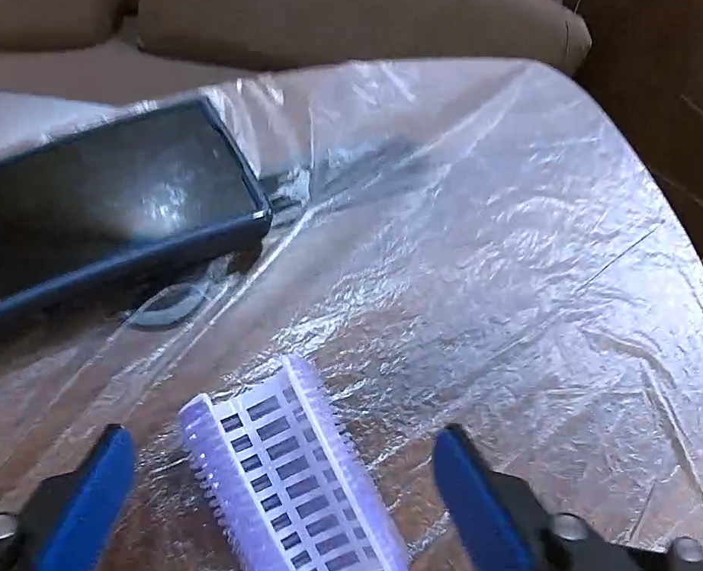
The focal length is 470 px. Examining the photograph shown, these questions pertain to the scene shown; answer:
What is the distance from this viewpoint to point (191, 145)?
0.161 meters

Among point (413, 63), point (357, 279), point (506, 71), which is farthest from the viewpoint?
point (506, 71)

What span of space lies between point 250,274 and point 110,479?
0.295 feet

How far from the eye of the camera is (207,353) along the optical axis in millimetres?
147

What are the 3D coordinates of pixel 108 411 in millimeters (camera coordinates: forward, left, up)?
(128, 75, -39)

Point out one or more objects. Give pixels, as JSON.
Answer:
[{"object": "film-covered table", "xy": [553, 293]}]

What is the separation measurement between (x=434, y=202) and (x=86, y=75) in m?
0.885

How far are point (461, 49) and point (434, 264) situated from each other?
86.2 centimetres

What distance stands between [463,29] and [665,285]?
78.0 cm

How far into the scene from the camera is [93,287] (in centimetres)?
13.5

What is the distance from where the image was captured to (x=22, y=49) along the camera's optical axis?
73.8 centimetres

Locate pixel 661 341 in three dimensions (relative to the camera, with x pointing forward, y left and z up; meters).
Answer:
(0.233, -0.186, -0.029)

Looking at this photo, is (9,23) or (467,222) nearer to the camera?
(467,222)

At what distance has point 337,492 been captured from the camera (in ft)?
0.362

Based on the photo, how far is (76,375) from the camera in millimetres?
128

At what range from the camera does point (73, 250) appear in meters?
0.130

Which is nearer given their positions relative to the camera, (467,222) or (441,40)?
(467,222)

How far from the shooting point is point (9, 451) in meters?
0.110
